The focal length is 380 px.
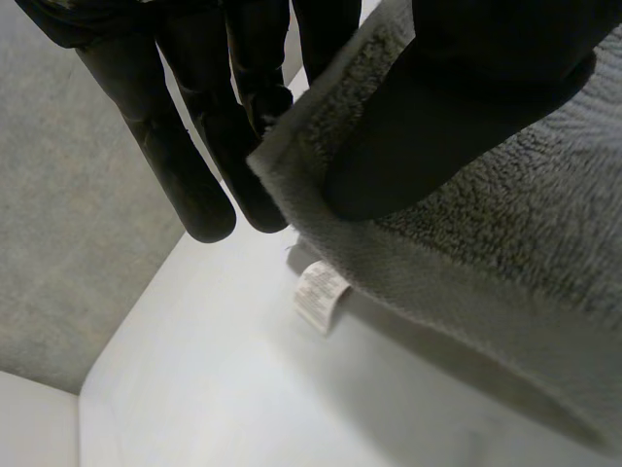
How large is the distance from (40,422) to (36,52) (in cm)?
48.3

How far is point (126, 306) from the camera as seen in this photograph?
61.3cm

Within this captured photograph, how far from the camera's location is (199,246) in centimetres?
55.9

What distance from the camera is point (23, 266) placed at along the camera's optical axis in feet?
1.758

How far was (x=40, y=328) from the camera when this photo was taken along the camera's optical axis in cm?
55.6

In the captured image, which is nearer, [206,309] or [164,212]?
[206,309]

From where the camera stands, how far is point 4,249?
1.713 feet

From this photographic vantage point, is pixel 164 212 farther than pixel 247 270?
Yes

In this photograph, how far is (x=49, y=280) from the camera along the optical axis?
0.554 m

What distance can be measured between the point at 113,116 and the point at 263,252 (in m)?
0.354

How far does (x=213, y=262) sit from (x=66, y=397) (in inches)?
12.28

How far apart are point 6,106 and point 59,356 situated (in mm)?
363

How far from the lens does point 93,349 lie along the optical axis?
59.7 centimetres

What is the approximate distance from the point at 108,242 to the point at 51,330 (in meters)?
0.152

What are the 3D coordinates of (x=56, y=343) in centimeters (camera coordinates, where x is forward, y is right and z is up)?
(56.9, -38.4, -16.2)

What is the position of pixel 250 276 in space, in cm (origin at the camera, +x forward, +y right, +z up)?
(40.0, -6.5, -4.2)

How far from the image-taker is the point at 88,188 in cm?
56.4

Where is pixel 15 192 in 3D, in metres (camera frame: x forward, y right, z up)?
(0.520, -0.408, 0.061)

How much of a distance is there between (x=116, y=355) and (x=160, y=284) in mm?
117

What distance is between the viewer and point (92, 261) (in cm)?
58.0

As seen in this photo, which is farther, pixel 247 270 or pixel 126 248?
pixel 126 248
